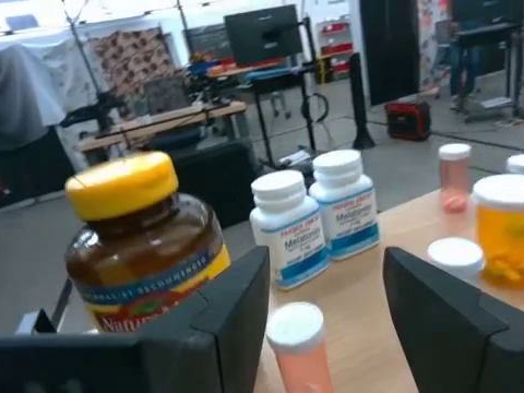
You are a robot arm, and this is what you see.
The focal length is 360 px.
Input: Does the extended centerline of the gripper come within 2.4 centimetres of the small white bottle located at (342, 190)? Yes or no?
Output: No.
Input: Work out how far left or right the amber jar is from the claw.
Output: To line the gripper up with the amber jar, it needs to move 7.3 centimetres to the left.
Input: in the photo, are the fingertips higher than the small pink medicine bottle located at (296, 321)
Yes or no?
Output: Yes.
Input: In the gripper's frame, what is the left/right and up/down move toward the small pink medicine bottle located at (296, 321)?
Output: The alignment correction needed for the small pink medicine bottle located at (296, 321) in the end effector's frame is 1.0 centimetres to the left and 4.3 centimetres down.
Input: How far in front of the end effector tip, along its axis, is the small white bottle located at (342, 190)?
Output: The forward distance from the fingertips along the gripper's axis to the small white bottle located at (342, 190) is 17.3 centimetres.
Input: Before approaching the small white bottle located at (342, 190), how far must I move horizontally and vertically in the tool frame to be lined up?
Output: The alignment correction needed for the small white bottle located at (342, 190) in the end effector's frame is 2.6 centimetres to the right and 3.5 centimetres down.
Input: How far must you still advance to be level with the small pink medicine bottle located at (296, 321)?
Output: Measured along the approach axis, the fingertips are short of the small pink medicine bottle located at (296, 321) by 2.5 centimetres.
